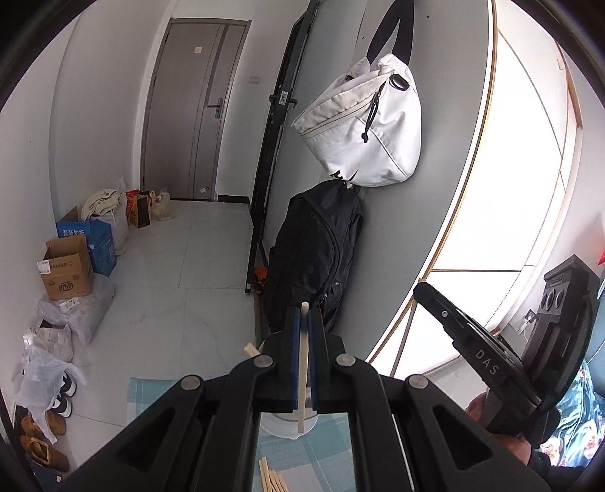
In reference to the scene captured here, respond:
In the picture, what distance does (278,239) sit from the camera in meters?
0.651

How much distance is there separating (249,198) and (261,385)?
246.2 cm

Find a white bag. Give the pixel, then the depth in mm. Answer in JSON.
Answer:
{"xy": [363, 121], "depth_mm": 311}

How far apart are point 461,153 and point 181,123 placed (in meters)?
2.372

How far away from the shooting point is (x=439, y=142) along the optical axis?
1.044 feet

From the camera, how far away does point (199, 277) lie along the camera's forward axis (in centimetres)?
125.2

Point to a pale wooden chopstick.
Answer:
[301,379]

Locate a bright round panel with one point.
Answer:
[511,189]

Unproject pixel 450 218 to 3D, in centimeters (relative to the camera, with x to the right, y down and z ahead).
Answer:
(24.8, -6.7, 33.0)

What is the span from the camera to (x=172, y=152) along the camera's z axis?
75.28 inches

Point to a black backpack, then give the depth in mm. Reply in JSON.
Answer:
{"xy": [318, 257], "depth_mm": 485}

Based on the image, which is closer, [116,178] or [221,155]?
[116,178]

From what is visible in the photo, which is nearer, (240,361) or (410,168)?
(410,168)

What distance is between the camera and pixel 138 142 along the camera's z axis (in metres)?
1.668

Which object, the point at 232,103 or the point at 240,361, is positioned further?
the point at 232,103

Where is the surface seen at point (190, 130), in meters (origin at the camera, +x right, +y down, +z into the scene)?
(-1.091, -1.258, 1.846)

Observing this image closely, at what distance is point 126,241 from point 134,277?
14.87 inches

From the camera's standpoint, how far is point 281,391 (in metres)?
0.069

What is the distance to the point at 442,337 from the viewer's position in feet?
2.113

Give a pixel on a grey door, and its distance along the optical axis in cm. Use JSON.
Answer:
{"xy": [193, 114], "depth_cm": 176.2}

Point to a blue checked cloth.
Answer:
(151, 397)

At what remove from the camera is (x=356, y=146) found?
360mm

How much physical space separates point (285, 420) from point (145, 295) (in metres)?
1.094
